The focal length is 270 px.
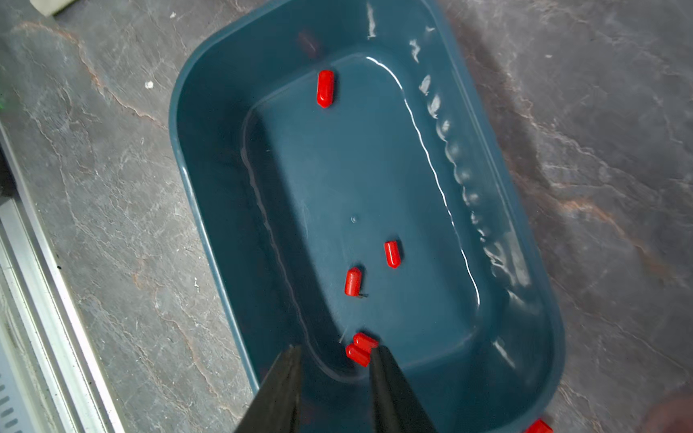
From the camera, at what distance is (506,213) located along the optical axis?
0.139 meters

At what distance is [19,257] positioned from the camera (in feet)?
0.801

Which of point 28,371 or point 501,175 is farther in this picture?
point 28,371

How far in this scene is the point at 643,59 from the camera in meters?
0.189

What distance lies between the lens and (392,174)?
20.4 centimetres

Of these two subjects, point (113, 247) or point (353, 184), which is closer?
point (353, 184)

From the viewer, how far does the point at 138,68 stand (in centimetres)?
22.9

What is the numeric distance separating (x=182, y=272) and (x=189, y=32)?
19.1 cm

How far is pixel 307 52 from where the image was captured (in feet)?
0.637

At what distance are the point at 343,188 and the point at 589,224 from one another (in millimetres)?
173

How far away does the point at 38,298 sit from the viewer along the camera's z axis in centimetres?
24.2

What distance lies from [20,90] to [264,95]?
0.809 feet

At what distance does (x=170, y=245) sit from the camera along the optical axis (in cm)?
22.8

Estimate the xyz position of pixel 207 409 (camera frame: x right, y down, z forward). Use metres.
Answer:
(-0.119, 0.152, 0.226)

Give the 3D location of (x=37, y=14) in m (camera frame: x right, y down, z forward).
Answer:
(-0.289, -0.176, 0.239)

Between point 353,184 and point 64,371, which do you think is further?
point 64,371

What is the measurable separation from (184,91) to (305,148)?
0.086 metres

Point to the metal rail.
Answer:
[8, 315]
